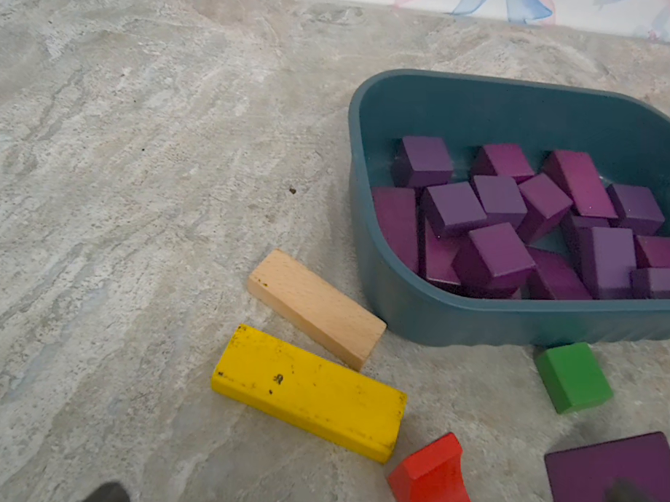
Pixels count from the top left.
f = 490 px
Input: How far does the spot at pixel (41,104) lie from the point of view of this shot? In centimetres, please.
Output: 32.6 centimetres or so.
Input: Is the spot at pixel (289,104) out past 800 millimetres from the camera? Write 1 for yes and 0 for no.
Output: 0
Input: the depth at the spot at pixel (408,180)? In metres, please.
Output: 0.310 metres.
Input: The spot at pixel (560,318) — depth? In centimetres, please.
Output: Roughly 23.1 centimetres.
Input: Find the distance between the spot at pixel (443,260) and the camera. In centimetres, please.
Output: Around 28.6 centimetres.
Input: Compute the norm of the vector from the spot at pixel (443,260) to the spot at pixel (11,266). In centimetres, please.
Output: The distance is about 22.9 centimetres.
